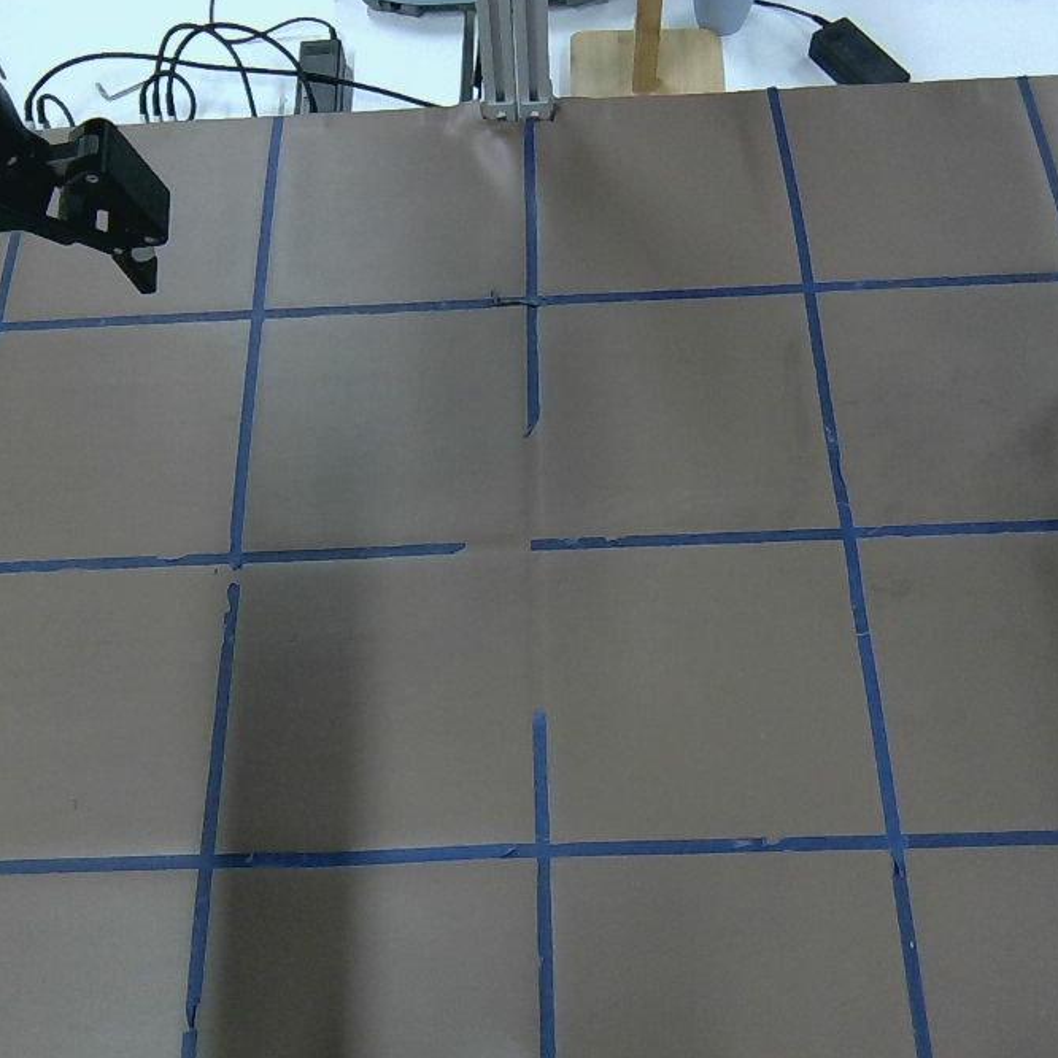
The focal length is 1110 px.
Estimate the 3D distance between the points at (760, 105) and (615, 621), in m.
0.547
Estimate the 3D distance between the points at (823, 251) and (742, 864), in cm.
54.5
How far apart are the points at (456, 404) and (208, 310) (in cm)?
24.9
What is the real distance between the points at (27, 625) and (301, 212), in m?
0.451
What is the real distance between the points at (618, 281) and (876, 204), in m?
0.246
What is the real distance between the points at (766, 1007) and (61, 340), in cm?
79.8
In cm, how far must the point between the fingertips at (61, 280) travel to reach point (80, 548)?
38.0
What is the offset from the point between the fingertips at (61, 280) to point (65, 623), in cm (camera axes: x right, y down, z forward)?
-12.2, 19.2, 30.9
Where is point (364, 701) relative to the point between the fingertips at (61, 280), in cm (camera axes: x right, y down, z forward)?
12.0, 24.9, 26.8
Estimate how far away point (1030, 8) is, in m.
1.203
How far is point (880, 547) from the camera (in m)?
0.867
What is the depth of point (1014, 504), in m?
0.873
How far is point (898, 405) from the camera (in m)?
0.916
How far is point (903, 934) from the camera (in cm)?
75.0
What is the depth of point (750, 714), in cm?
82.0
